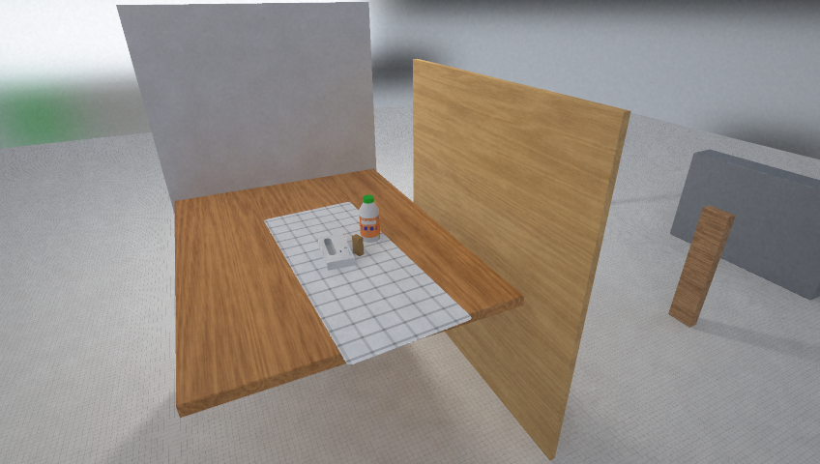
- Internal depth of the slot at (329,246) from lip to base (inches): 0.8
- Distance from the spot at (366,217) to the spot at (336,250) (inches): 4.8
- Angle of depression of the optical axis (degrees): 28
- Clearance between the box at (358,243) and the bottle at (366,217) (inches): 2.0
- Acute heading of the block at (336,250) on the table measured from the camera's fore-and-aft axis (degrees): 20
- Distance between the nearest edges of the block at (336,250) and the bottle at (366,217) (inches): 1.8
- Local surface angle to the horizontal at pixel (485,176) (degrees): 90
